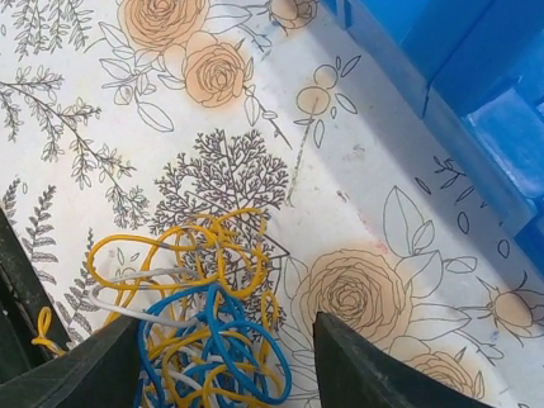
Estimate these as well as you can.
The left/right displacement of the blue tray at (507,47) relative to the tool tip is 0.06 m right.
